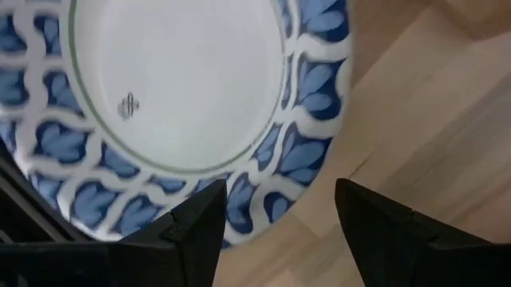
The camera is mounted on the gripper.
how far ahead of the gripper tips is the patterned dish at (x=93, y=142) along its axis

47 mm.

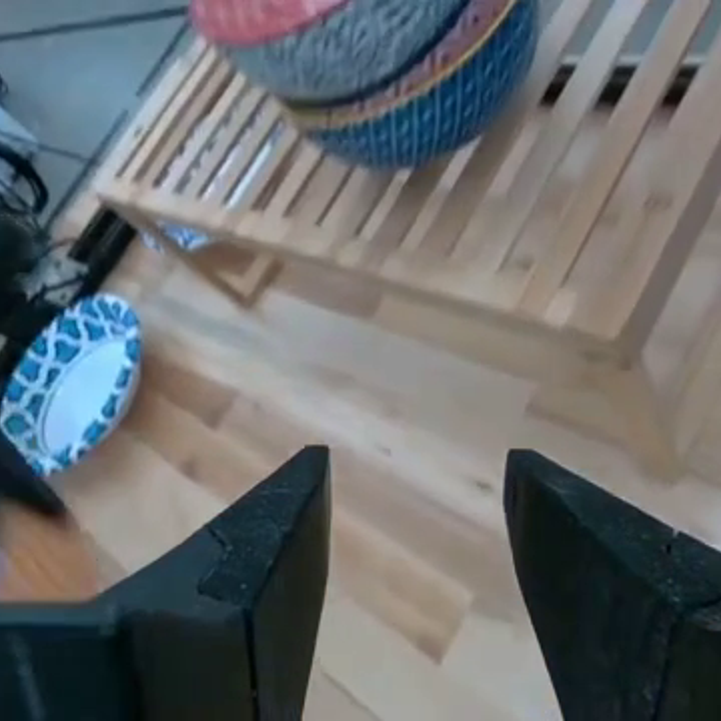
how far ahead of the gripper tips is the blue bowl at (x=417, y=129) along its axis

180 mm.

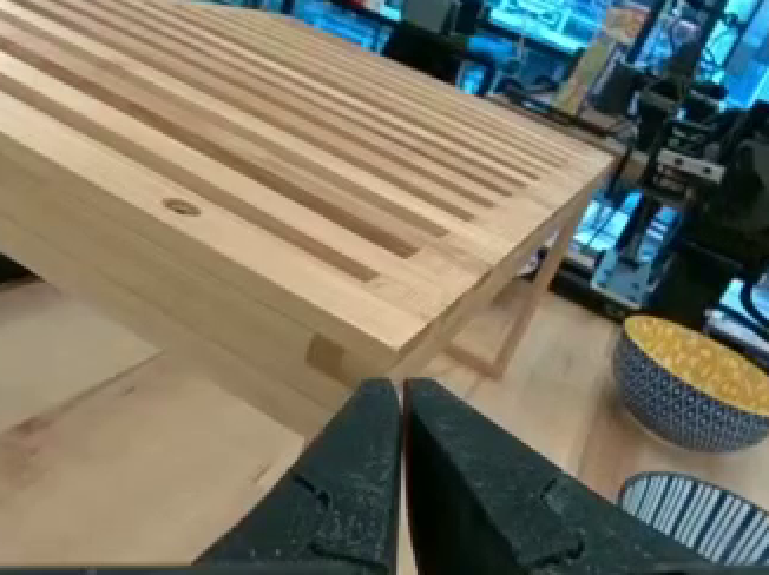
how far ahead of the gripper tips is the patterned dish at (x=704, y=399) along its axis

339 mm.

